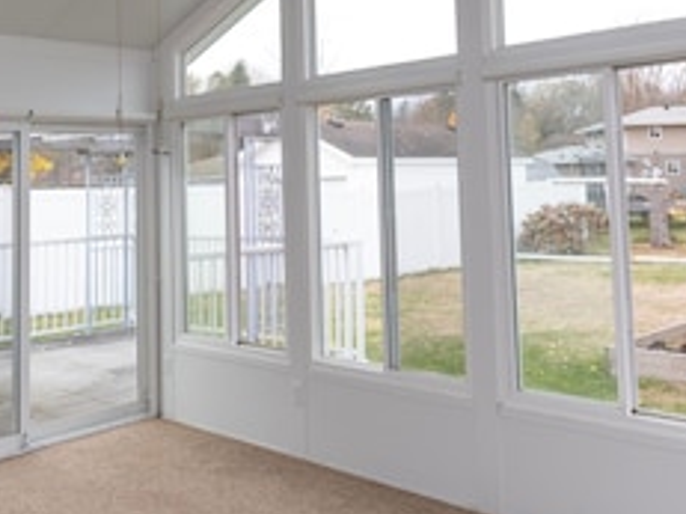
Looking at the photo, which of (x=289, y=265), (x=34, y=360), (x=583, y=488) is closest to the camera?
(x=583, y=488)

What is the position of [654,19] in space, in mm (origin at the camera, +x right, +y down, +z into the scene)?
(1352, -1035, 3506)

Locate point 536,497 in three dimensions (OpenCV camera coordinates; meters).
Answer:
(0.89, 1.08, 4.10)

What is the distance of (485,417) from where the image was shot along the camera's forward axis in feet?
13.9

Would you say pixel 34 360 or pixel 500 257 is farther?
pixel 34 360

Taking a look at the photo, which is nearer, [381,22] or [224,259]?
[381,22]

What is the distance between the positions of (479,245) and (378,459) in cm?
136

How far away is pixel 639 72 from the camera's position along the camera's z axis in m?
3.61

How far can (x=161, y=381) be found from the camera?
20.0 feet

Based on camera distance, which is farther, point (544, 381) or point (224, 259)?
point (224, 259)

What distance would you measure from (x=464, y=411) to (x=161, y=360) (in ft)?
8.44

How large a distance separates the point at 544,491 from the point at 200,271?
111 inches

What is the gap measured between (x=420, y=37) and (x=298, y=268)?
159 centimetres

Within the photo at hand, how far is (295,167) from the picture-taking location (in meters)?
5.07

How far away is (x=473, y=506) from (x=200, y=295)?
2.47 m

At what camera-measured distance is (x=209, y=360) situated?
575 cm

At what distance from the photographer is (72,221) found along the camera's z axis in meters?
5.78

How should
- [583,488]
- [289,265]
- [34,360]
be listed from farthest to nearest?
[34,360], [289,265], [583,488]

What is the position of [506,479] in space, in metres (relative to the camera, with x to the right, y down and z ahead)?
(0.78, 1.03, 4.20)

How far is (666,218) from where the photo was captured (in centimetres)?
361

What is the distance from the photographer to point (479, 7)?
404 centimetres

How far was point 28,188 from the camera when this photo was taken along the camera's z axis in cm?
538

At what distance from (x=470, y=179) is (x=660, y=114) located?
98 centimetres
